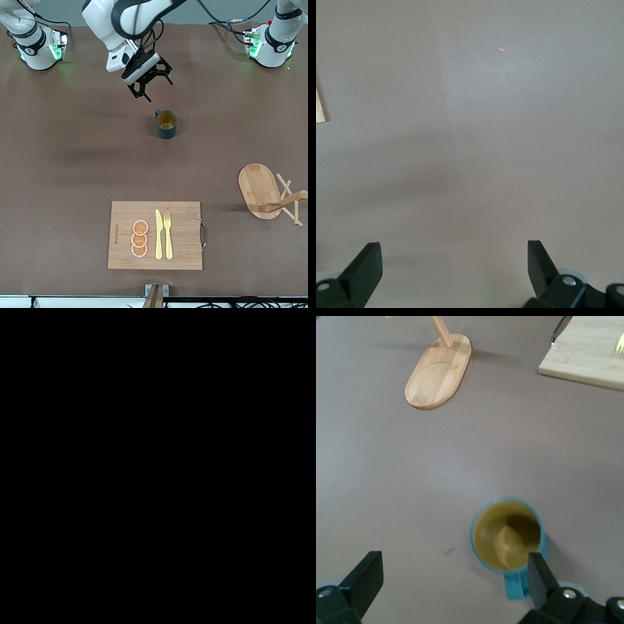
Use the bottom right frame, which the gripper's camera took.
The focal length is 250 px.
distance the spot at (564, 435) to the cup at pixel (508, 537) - 7in
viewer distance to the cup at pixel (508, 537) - 14in
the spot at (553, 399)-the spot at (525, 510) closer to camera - The spot at (525, 510)
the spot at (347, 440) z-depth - 24in
